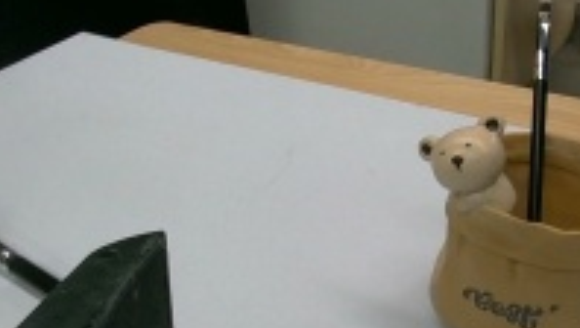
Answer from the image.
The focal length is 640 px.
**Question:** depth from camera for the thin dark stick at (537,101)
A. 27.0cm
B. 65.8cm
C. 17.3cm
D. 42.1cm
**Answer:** A. 27.0cm

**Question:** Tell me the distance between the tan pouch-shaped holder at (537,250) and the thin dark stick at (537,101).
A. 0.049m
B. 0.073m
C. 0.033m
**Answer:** B. 0.073m

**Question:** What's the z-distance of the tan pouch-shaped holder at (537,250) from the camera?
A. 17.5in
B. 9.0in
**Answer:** B. 9.0in

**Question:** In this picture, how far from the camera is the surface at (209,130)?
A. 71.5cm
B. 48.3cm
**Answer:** B. 48.3cm

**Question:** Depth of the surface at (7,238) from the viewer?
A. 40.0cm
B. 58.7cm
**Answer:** A. 40.0cm

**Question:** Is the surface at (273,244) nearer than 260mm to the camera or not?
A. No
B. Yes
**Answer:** A. No

